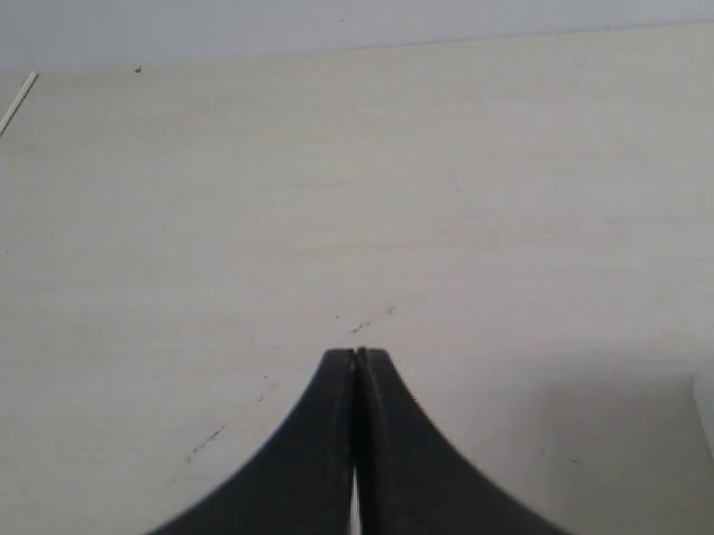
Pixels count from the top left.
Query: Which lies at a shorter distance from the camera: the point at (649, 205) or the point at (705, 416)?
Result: The point at (705, 416)
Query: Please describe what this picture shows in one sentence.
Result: The picture shows a mostly bare, pale surface with dark gripper fingers at the bottom, part of a white object at the right edge, and a thin pale strip at the upper left.
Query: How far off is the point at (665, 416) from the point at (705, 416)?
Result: 2.2 centimetres
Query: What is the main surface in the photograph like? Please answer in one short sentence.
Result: It is a pale, flat surface with a few small dark marks.
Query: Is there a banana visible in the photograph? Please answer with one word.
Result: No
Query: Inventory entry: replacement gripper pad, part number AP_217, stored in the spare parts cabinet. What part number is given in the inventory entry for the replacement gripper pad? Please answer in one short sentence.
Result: The part number is AP_217.
